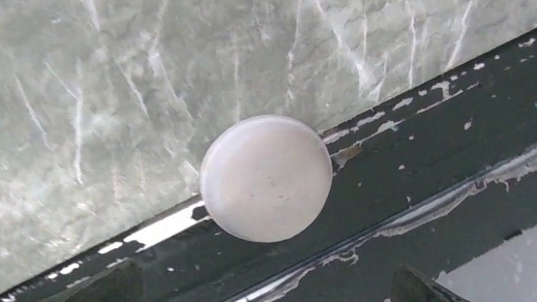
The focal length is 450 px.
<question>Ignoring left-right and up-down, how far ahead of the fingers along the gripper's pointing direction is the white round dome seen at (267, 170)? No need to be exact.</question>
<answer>63 millimetres</answer>
